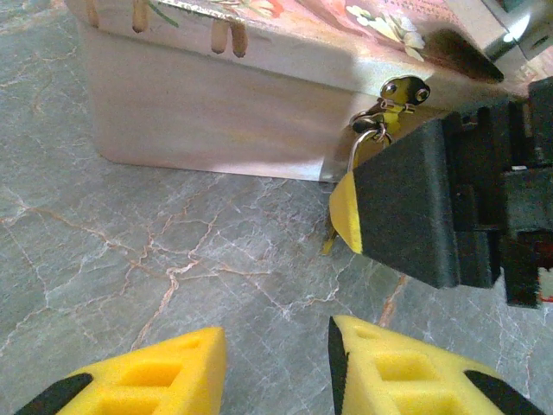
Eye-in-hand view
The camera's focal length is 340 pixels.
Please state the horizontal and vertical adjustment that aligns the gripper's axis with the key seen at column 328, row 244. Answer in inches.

1.1in to the right, 0.9in down.

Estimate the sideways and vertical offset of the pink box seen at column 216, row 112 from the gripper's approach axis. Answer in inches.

1.0in to the left, 1.8in up.

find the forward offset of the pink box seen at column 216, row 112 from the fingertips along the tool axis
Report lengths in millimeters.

Approx. 73mm.

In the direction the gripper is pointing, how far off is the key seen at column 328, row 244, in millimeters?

Approx. 85mm.

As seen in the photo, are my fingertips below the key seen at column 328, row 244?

Yes.

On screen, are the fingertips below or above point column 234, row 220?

Below.

